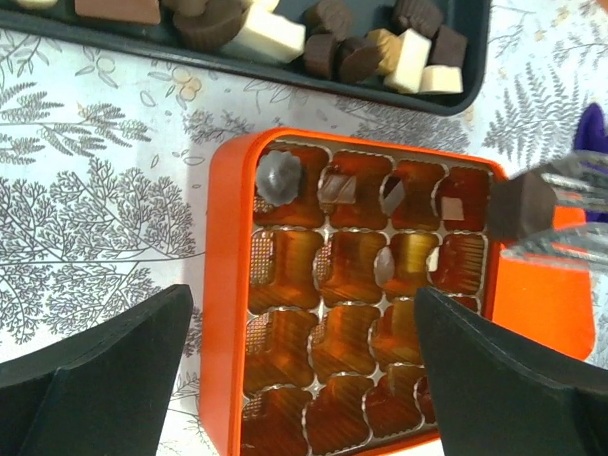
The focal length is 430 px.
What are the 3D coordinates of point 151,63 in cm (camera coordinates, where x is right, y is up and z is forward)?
(-7.8, 8.4, 22.2)

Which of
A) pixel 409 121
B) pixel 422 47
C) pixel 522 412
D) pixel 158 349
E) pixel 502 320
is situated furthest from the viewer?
pixel 502 320

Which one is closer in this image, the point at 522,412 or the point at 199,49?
the point at 522,412

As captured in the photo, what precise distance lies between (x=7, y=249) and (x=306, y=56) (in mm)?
178

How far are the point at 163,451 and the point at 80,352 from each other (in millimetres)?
195

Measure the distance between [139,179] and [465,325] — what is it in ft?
0.596

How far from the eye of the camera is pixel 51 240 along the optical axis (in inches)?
8.18

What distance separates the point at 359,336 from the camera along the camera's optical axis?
26.3 centimetres

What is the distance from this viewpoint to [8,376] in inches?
2.69

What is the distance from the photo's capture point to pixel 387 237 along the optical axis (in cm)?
24.8

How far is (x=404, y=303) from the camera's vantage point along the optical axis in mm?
284

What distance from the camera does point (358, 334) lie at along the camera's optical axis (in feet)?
0.865

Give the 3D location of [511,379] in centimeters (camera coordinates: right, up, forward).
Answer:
(3.8, -2.8, 7.7)

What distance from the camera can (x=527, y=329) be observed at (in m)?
0.396

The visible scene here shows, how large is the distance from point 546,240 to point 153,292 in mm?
190

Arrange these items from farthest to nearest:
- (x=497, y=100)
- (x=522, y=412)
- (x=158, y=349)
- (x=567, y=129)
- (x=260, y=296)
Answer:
(x=567, y=129), (x=497, y=100), (x=260, y=296), (x=158, y=349), (x=522, y=412)

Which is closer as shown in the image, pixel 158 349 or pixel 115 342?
pixel 115 342

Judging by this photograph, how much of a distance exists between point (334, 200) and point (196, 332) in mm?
112

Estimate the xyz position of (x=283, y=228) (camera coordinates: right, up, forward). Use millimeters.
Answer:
(-11, 0, 223)

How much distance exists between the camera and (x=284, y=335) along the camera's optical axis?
25.7 cm

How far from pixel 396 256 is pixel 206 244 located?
5.00 inches

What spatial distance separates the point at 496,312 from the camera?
37.0cm

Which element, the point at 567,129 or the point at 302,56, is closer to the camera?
the point at 302,56
